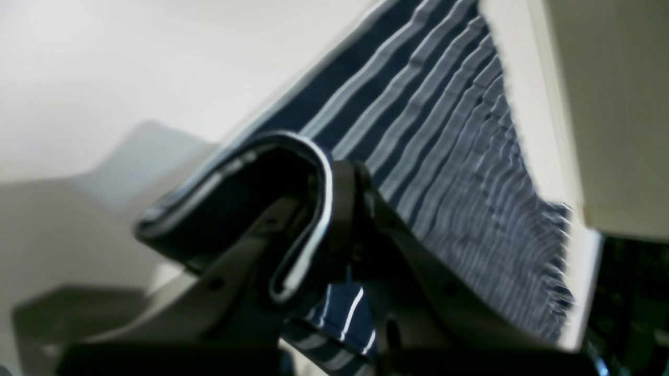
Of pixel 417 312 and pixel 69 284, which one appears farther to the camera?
pixel 69 284

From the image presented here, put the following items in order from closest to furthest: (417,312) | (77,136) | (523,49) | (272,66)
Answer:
(417,312) < (77,136) < (272,66) < (523,49)

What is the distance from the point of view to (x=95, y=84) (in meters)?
0.13

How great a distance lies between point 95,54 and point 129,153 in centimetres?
4.8

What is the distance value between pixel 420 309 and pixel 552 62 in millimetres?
534

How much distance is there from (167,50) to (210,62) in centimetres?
2.1

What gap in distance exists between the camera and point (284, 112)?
0.19 m

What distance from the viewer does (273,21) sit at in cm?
18.3

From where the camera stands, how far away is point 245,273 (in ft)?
0.22

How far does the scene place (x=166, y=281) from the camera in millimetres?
158

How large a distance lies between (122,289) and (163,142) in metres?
0.08

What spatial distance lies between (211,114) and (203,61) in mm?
29

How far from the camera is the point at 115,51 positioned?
0.14 meters

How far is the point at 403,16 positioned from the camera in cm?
24.3

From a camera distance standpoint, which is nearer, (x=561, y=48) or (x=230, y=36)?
(x=230, y=36)

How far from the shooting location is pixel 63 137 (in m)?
0.13

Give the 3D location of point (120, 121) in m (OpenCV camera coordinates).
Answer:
(-0.110, -0.035, 0.141)

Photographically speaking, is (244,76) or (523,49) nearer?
(244,76)

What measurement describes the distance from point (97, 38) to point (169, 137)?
0.05 m

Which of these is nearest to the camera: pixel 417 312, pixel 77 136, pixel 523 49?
pixel 417 312

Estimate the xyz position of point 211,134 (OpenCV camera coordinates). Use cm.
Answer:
(-7.5, -3.3, 16.6)

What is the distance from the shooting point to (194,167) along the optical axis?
0.532 ft

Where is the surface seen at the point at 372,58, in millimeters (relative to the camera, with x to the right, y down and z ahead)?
(25, -103, 220)
